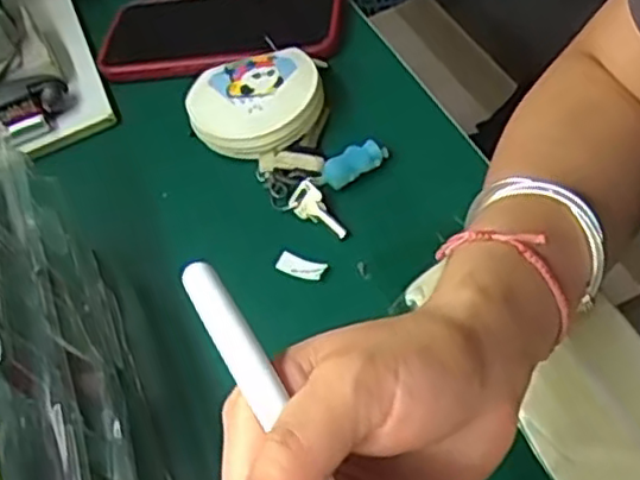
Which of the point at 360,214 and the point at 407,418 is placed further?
the point at 360,214

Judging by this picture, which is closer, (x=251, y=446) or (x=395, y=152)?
(x=251, y=446)

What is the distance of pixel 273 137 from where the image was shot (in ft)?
1.486

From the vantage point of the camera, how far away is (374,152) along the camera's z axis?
436 mm

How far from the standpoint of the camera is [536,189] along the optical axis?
1.032ft

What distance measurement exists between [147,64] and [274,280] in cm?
20.9

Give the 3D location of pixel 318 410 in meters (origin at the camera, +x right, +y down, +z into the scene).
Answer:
(0.000, 0.044, 0.203)

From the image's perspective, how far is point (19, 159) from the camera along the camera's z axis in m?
0.411

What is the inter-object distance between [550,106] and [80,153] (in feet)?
0.949

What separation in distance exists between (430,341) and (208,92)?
29.2 cm

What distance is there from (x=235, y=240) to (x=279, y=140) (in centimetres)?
6.7

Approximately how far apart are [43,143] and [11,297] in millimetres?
235

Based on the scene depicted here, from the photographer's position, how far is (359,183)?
1.413 ft

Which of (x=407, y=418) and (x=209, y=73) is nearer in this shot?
(x=407, y=418)

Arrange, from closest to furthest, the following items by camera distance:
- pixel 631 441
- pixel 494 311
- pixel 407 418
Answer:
pixel 407 418, pixel 494 311, pixel 631 441

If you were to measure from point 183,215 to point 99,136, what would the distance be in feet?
0.333

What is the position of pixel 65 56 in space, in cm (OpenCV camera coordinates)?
(-18.8, -13.6, 58.5)

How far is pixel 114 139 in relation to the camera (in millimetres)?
501

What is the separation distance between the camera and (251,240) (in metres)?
0.426

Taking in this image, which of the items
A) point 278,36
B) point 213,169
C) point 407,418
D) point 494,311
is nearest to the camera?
point 407,418

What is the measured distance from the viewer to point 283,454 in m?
0.195

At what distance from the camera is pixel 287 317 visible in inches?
15.70

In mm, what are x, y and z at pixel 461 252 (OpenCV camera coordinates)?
(53, 5, 290)
